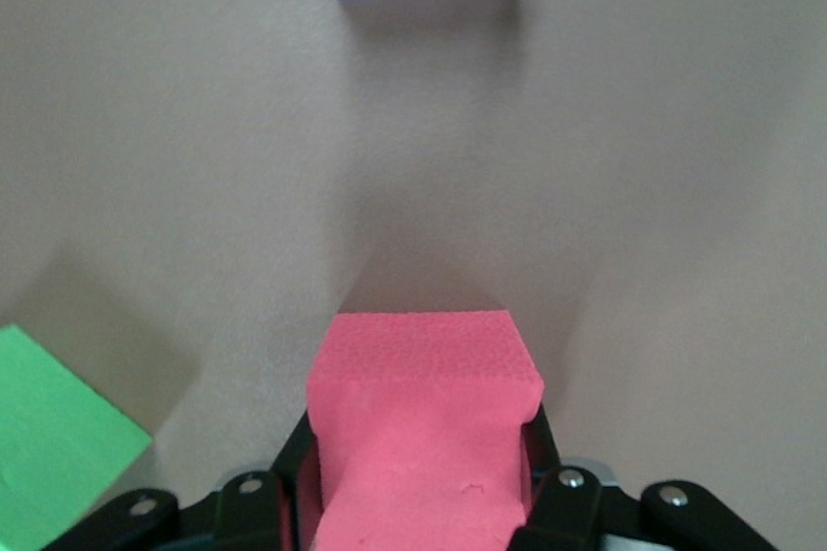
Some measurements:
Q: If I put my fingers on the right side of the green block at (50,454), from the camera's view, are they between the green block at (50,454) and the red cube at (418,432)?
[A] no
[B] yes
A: B
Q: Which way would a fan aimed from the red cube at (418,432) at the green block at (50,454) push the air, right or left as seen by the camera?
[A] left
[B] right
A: A
